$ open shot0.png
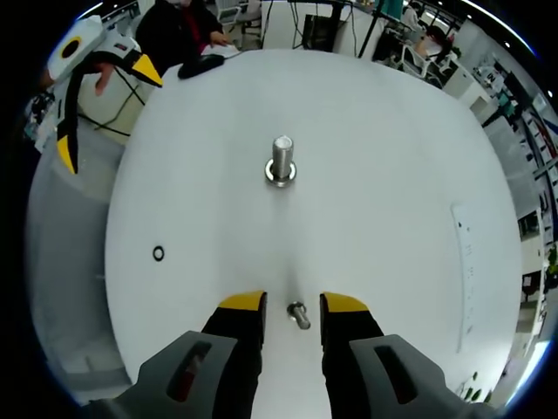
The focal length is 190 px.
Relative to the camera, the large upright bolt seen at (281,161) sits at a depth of 0.171 m.
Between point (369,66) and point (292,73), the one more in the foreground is point (292,73).
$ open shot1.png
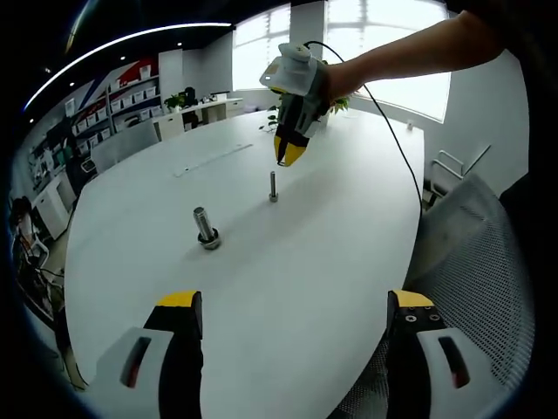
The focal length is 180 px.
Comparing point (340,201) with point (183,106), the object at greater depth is point (183,106).
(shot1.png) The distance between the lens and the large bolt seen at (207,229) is 0.243 m.
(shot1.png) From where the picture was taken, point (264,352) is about 0.151 m away.
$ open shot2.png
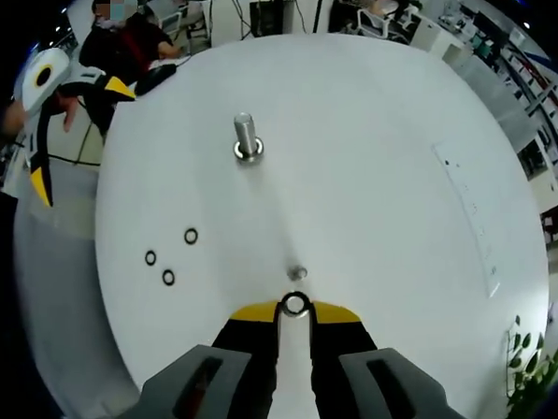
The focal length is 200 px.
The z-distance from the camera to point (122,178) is 0.236 m.
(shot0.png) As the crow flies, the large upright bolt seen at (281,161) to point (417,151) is 0.259 m.
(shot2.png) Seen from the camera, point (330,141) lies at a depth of 0.248 m.
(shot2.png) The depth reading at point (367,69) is 0.321 m.
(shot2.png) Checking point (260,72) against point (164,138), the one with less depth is point (164,138).
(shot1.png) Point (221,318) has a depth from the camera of 0.178 m.
